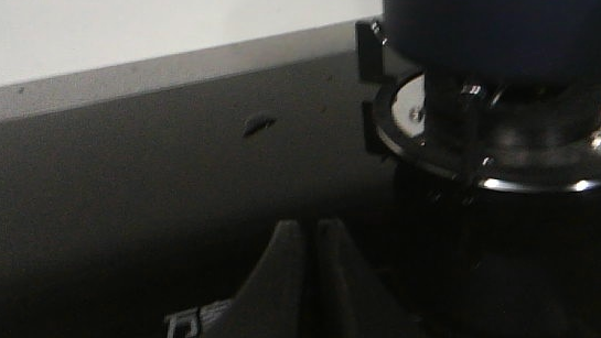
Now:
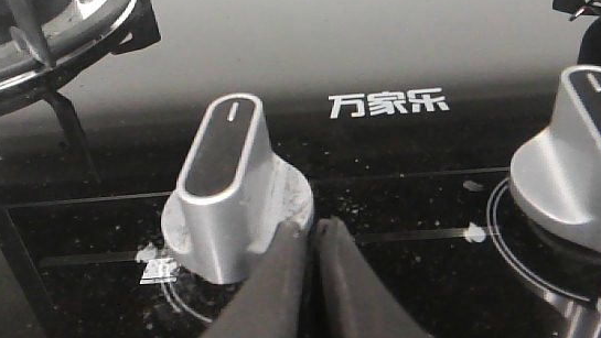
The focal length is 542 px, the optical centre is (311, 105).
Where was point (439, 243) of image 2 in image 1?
out of view
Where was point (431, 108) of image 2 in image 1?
hidden
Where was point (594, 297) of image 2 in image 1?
out of view
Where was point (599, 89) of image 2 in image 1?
hidden
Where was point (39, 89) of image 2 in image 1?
out of view
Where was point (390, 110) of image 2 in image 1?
hidden
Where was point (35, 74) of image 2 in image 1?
out of view
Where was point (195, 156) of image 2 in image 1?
out of view
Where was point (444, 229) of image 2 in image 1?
out of view
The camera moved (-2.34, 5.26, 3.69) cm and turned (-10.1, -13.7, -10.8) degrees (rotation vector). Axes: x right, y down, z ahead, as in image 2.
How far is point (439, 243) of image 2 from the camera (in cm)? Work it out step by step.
In image 1: out of view, so can't triangulate
Estimated depth ≈ 16.3 cm
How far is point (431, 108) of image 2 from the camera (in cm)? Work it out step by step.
In image 1: hidden, so can't triangulate
Estimated depth ≈ 21.8 cm
